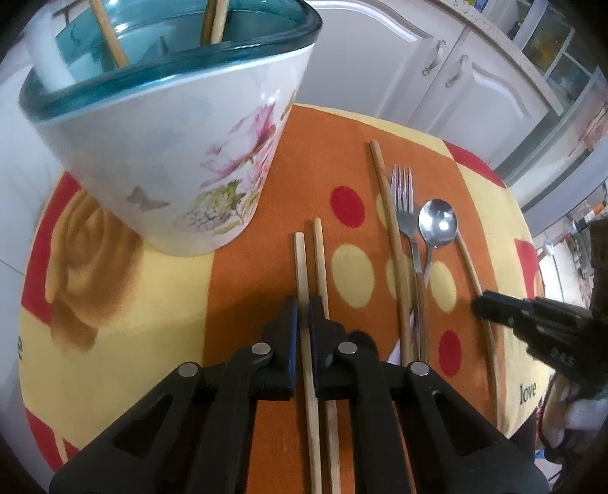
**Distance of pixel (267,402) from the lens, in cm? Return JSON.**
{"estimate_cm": 10.6}

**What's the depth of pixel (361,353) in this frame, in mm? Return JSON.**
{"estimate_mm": 75}

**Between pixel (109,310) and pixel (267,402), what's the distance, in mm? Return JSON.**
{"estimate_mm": 109}

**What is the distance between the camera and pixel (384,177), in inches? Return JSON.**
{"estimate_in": 7.3}

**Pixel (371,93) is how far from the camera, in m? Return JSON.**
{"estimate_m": 0.443}

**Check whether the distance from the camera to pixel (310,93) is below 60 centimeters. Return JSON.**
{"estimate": true}

